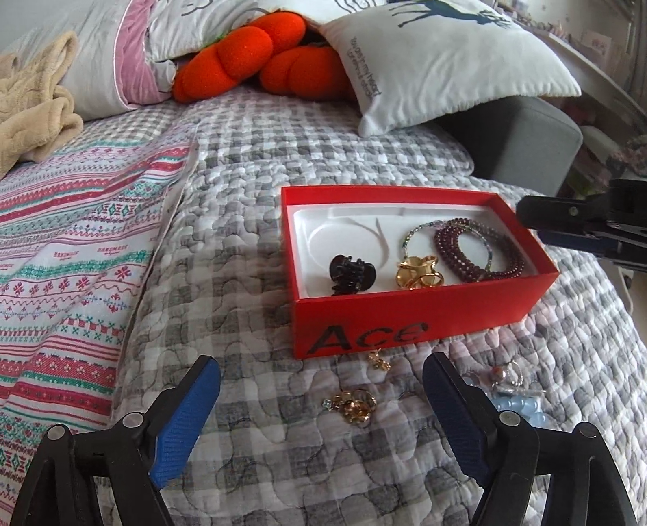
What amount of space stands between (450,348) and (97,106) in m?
0.853

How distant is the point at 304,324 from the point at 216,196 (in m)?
0.194

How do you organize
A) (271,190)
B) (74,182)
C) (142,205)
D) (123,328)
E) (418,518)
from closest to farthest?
1. (418,518)
2. (123,328)
3. (271,190)
4. (142,205)
5. (74,182)

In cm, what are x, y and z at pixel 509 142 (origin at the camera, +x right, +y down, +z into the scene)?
(28.3, -18.5, 36.4)

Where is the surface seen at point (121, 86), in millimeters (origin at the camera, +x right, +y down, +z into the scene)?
(-483, -429, 501)

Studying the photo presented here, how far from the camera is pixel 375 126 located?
1.393ft

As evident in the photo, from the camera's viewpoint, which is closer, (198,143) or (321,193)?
(321,193)

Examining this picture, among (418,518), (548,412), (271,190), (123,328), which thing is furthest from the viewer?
(271,190)

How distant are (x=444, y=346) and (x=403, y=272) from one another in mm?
65

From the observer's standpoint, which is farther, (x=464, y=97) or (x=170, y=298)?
(x=464, y=97)

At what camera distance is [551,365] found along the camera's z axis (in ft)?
0.557

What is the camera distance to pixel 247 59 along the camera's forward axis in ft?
1.687

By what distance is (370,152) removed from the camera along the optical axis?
404mm

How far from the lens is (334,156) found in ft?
1.261

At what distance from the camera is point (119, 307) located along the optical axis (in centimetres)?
22.2

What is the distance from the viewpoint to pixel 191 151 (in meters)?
0.369

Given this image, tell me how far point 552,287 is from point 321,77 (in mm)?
526

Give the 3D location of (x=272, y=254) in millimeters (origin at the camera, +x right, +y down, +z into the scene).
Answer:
(-39, -7, 226)

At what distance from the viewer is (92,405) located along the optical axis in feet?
0.548

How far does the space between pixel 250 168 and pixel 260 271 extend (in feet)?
0.521

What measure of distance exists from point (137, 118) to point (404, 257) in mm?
704

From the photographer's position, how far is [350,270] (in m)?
0.148
